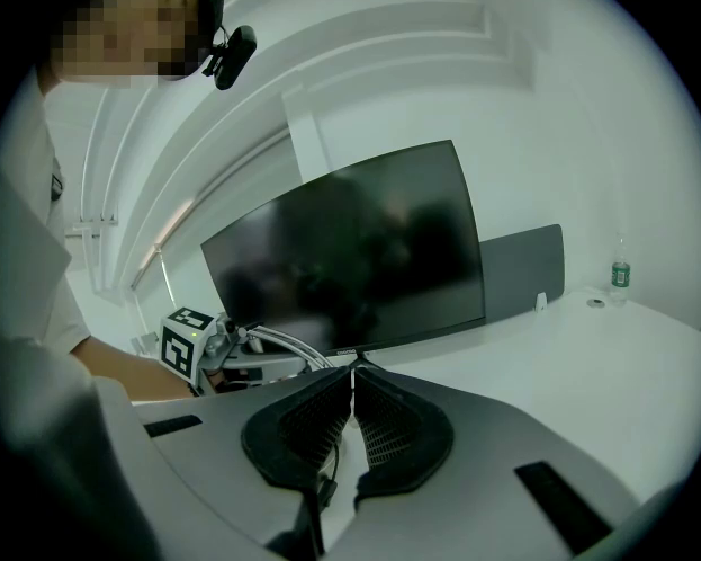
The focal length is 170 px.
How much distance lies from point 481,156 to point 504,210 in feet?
0.59

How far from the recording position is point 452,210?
25.4cm

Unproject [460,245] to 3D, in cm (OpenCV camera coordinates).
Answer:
(19.4, -6.3, 26.6)

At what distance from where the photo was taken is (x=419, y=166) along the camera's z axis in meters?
0.24

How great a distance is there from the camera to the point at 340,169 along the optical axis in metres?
0.27

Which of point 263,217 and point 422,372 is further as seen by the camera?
point 422,372

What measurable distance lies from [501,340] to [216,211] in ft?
4.54

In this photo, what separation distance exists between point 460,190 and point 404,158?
11.2cm

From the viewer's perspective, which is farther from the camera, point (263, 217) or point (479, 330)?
point (479, 330)

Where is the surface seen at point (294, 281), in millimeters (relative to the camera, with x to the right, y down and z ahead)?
(-114, 1, 336)

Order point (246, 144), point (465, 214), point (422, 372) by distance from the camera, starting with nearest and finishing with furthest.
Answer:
1. point (465, 214)
2. point (422, 372)
3. point (246, 144)

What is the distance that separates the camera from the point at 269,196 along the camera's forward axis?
0.72 metres

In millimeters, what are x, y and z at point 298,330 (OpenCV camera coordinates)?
(-116, 112, 366)

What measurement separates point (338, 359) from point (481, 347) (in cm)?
39.6

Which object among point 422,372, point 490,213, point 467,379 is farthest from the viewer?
point 490,213

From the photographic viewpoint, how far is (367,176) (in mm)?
264

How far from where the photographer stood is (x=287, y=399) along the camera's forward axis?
62 mm

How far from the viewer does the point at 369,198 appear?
0.898 ft

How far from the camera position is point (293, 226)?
30.8 centimetres

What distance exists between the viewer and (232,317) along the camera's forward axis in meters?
0.40

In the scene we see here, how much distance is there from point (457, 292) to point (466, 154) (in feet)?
1.43

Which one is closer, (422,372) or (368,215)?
(368,215)

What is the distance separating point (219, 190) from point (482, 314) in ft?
4.21
